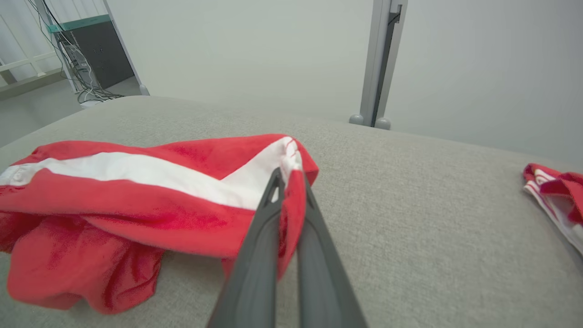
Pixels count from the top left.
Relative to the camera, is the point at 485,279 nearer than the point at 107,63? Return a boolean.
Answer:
true
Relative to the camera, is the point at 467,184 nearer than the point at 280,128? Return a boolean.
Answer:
true
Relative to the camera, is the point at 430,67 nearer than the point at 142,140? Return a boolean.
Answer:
false
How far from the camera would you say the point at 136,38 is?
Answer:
886 mm
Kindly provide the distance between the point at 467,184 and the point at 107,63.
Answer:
2528 mm
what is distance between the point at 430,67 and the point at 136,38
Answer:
1063 mm
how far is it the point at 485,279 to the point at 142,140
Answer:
416 mm
